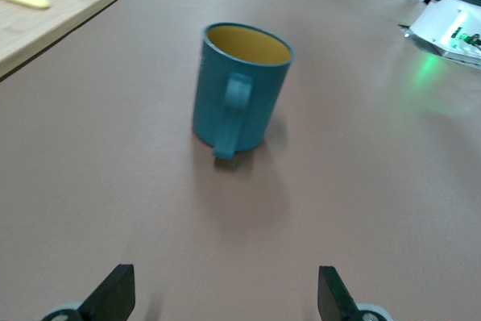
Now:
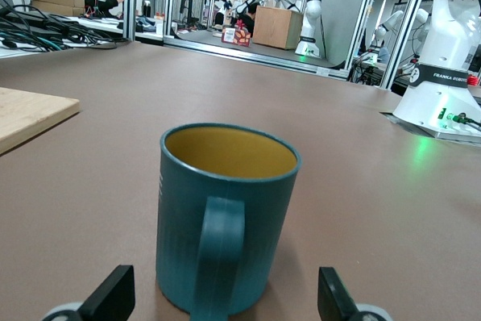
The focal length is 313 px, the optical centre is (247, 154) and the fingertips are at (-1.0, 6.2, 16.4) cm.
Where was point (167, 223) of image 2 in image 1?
[203, 88]
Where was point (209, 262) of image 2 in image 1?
[229, 108]
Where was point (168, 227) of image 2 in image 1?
[204, 91]
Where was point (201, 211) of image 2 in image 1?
[226, 80]
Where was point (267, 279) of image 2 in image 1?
[263, 136]
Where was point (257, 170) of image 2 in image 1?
[263, 59]
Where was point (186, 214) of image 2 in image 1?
[216, 81]
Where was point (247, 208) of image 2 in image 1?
[254, 82]
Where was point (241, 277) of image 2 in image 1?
[246, 126]
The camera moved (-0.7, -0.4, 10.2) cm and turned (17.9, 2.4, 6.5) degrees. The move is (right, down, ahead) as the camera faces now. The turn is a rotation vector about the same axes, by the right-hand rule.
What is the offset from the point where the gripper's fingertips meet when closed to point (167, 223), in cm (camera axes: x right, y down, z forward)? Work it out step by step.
Same point in image 1: (203, 88)
Lens distortion: small
Without the rotation = (203, 88) rotated by (-17.9, -2.4, -6.5) degrees = (189, 193)
Disparity in y = 193 − 223 = -30 px
Pixels from centre = 193 − 154 = 39 px
Depth = (focal length × move down − pixels from centre × move ahead) / disparity = (313 × (-0.4) − 39 × 10.2) / (-30) = (-125.2 − 397.8) / (-30) = -523 / (-30) = 17.4 cm
Right of the camera = (x − centre x) × depth / focal length = (167 − 247) × 17.4 / 313 = -4.4 cm
Down from the camera = (y − centre y) × depth / focal length = (223 − 154) × 17.4 / 313 = 3.8 cm
Offset = (right, down, depth) − fingertips = (-4.4, 3.8, 17.4) − (-1.0, 6.2, 16.4) = (-3.4, -2.4, 1.0) cm
Would closing now pinch that exact spot? no
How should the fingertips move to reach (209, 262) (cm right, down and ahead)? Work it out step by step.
Same point in image 1: (229, 108)
Lens distortion: small
Without the rotation = (229, 108) rotated by (-17.9, -2.4, -6.5) degrees = (216, 210)
Disparity in y = 210 − 262 = -52 px
Pixels from centre = 210 − 154 = 56 px
Depth = (focal length × move down − pixels from centre × move ahead) / disparity = (313 × (-0.4) − 56 × 10.2) / (-52) = (-125.2 − 571.2) / (-52) = -696.4 / (-52) = 13.4 cm
Right of the camera = (x − centre x) × depth / focal length = (209 − 247) × 13.4 / 313 = -1.6 cm
Down from the camera = (y − centre y) × depth / focal length = (262 − 154) × 13.4 / 313 = 4.6 cm
Offset = (right, down, depth) − fingertips = (-1.6, 4.6, 13.4) − (-1.0, 6.2, 16.4) = (-0.6, -1.6, -3.0) cm
Would closing now pinch that exact spot? no
